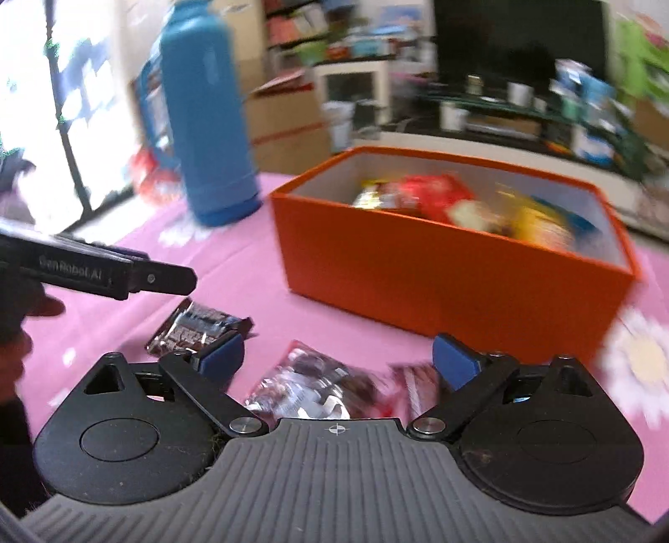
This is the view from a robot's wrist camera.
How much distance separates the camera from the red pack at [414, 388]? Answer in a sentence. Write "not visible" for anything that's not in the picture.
It's 17.7 cm away.
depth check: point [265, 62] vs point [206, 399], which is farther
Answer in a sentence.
That's point [265, 62].
